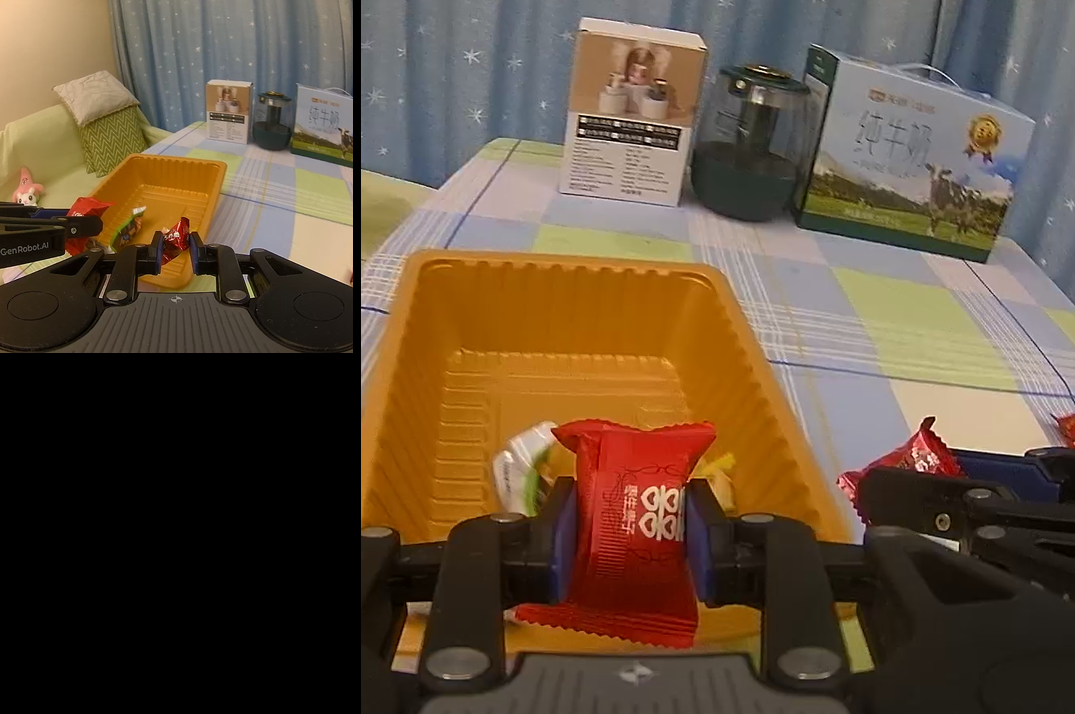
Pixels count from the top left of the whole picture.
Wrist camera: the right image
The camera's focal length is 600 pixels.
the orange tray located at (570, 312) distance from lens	39.1 centimetres
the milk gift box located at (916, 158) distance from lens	64.2 centimetres
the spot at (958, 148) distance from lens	63.9 centimetres
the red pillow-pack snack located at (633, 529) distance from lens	13.7 centimetres
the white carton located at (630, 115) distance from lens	58.0 centimetres
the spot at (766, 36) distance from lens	84.2 centimetres
